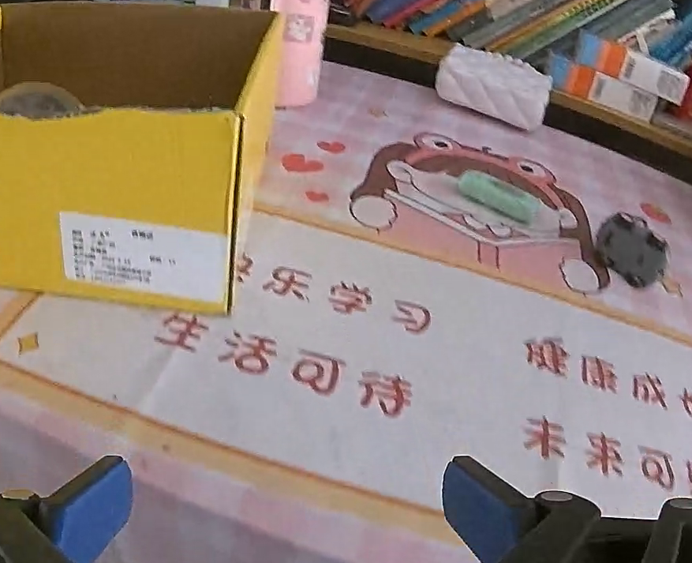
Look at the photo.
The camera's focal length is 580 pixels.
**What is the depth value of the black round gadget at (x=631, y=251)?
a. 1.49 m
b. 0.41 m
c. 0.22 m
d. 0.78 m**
b.

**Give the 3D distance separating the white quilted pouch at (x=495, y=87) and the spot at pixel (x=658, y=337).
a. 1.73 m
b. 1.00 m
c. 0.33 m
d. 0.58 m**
c.

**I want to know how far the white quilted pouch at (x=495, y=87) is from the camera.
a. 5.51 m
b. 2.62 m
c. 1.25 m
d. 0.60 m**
d.

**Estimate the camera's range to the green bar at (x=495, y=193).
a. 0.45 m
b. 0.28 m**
a.

